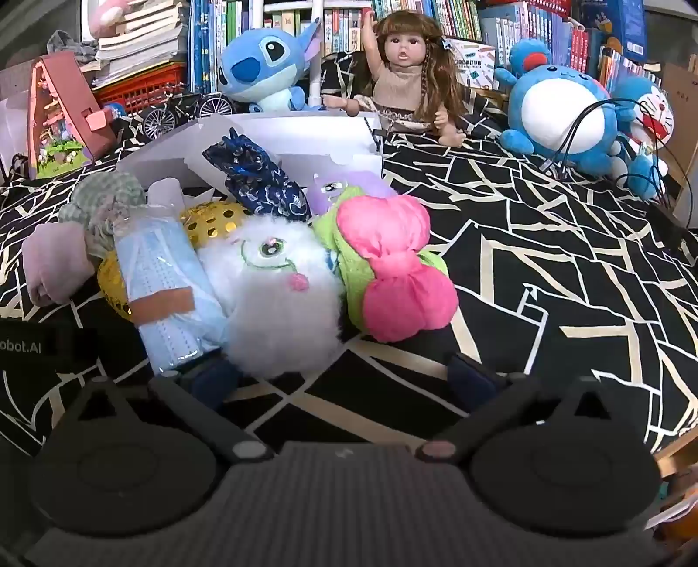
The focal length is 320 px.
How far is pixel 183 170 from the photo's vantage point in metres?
0.290

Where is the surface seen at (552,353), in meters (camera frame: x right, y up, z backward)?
(0.117, -0.043, -0.154)

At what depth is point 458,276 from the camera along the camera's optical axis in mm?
208

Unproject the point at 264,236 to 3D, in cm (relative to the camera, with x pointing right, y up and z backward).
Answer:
(-3.9, 2.0, -15.4)

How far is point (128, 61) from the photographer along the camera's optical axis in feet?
1.359

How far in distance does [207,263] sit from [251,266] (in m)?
0.026

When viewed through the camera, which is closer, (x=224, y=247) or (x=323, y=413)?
(x=323, y=413)

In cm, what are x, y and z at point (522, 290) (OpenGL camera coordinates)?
(11.9, -0.8, -19.6)

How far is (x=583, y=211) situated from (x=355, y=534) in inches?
16.19

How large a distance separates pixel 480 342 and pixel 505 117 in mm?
533

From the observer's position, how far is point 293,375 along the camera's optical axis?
145 millimetres

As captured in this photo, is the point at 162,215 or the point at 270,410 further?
the point at 162,215

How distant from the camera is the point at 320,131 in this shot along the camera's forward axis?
1.495 ft

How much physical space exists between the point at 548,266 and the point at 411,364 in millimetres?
152

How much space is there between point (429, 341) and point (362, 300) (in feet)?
0.162

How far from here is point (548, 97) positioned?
1.251ft

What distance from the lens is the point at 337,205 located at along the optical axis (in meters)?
0.152

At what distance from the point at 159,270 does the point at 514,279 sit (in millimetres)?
216

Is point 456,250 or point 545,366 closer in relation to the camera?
point 545,366

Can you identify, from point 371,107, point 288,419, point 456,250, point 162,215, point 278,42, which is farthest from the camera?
point 371,107

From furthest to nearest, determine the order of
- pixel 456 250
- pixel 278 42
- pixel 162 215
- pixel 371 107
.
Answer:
pixel 371 107 > pixel 278 42 > pixel 456 250 > pixel 162 215

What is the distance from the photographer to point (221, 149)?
17.1 centimetres

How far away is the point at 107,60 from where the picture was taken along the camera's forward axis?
0.396m
